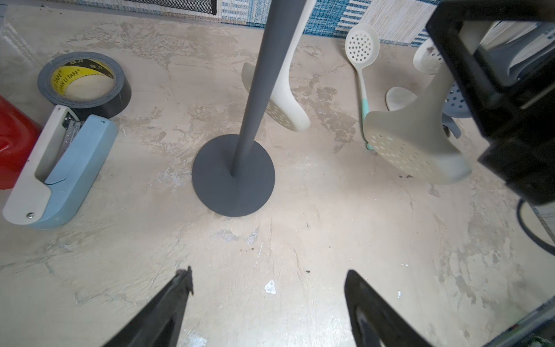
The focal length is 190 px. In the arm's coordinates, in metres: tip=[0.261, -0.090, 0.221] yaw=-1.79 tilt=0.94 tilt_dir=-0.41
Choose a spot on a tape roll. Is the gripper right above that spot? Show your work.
Tape roll: at (74, 65)
Where the gripper would land: (231, 272)
Error right in the image ≈ -0.267 m
Error up in the image ≈ 0.270 m
Image right, in the arm's axes = (cos(yaw), sin(yaw)) = (cos(-1.79), sin(-1.79)) = (-0.217, -0.976)
Image up, in the arm's axes = (-sin(yaw), cos(yaw)) = (0.976, -0.217)
Move = error right × image right + error up × image up = -0.267 × (-0.217, -0.976) + 0.270 × (0.976, -0.217) = (0.321, 0.202) m
New position = tip + move = (0.261, -0.090) + (0.321, 0.202) = (0.582, 0.112) m
Distance to move = √(0.321² + 0.202²) = 0.379 m
Lined up (within 0.02 m)? 0.379 ≥ 0.02, so no
